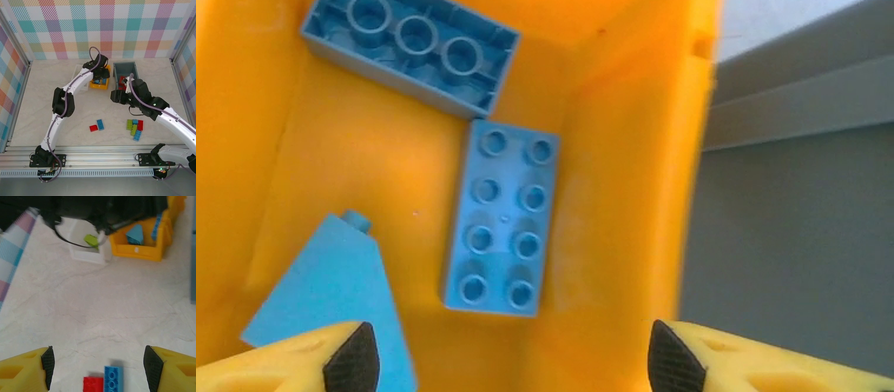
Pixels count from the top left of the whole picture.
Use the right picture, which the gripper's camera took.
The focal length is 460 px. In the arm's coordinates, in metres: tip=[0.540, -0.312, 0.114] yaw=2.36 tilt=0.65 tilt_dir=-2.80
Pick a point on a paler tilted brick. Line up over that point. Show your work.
Paler tilted brick: pixel (334, 300)
Spot straight below the gripper: (453, 301)
Offset right in the image ≈ -0.037 m
Offset up in the image ≈ 0.004 m
Image right, in the arm's axes = (cos(yaw), sin(yaw)) = (cos(2.36), sin(2.36)) = (-0.710, 0.704)
Image up, in the arm's axes = (-sin(yaw), cos(yaw)) = (-0.704, -0.710)
Move = offset right × image right + offset up × image up = -0.037 × (-0.710, 0.704) + 0.004 × (-0.704, -0.710) = (0.023, -0.029) m
New position = tip + move = (0.540, -0.312) + (0.023, -0.029) = (0.563, -0.341) m
Length of the move = √(0.023² + (-0.029)²) = 0.037 m
Lined up already (within 0.02 m)? 0.037 ≥ 0.02, so no
